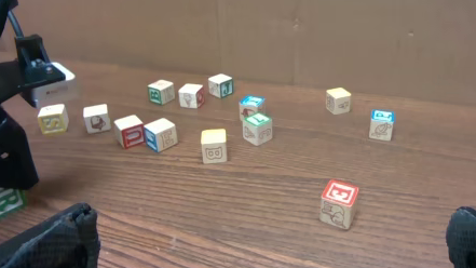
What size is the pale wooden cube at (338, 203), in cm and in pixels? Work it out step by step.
Real size ≈ 4.2 cm
Opposite edges: (331, 225), (345, 183)
Apparent size = √((345 − 331)² + (225 − 183)²) = 44 px
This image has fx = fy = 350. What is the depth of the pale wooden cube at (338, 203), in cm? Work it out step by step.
Depth = focal length × real size ÷ apparent size = 350 × 4.2 ÷ 44 = 33.4 cm
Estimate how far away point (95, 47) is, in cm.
79.1
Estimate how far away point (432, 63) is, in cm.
57.1
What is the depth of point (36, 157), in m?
0.442
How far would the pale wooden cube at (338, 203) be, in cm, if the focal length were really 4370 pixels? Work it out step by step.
Depth = focal length × real size ÷ apparent size = 4370 × 4.2 ÷ 44 = 417.1 cm
